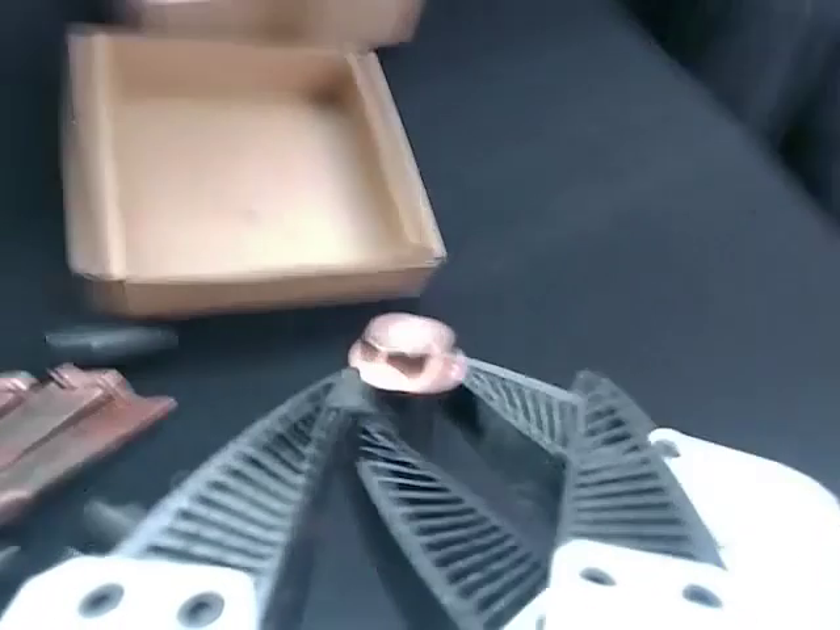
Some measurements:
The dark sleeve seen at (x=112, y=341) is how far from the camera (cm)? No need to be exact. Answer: About 25 cm.
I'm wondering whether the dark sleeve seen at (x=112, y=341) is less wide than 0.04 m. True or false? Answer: True.
